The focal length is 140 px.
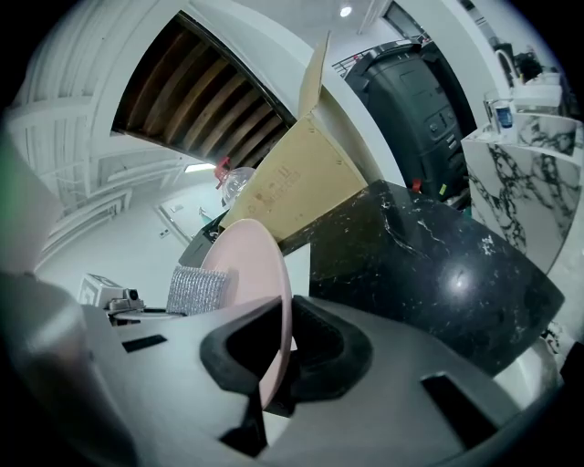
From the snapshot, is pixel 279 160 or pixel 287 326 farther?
pixel 279 160

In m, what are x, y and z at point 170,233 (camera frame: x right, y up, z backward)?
(-2.223, -0.058, -2.002)

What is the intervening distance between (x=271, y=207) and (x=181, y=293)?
383 mm

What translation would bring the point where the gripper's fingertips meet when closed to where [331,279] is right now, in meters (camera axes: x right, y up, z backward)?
(0.076, -0.036, -0.127)

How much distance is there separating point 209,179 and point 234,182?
3608 mm

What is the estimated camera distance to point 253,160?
2301 millimetres

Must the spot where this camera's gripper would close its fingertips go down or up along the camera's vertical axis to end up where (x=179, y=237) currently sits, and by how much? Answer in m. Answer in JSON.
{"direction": "down", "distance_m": 0.090}

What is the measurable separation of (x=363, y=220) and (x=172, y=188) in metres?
3.542

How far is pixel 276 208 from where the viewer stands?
484 millimetres

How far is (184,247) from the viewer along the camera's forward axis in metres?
2.134

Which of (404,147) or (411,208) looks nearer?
(411,208)

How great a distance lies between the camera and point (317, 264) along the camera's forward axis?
29.9cm

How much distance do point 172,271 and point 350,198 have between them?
264.2 centimetres

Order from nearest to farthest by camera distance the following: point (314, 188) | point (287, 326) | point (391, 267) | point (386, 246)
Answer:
1. point (287, 326)
2. point (391, 267)
3. point (386, 246)
4. point (314, 188)

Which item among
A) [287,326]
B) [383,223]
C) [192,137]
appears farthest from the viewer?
[192,137]

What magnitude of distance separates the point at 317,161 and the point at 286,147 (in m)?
0.099

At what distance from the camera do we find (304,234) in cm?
47.0

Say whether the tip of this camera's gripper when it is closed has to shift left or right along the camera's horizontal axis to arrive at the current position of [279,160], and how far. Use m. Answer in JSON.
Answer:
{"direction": "left", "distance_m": 0.033}

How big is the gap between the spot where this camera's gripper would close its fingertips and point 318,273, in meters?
0.179

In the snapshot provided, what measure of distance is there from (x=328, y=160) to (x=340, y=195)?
12.7 centimetres

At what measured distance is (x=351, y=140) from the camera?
612 millimetres

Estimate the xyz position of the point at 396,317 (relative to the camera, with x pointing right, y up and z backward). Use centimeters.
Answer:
(11.6, -9.9, -11.7)

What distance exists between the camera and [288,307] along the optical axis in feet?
0.314

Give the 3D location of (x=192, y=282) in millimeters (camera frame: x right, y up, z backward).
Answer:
(-140, -73, -159)

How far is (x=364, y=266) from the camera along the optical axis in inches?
8.14

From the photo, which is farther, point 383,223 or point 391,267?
point 383,223

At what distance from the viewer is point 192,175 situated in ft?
9.573
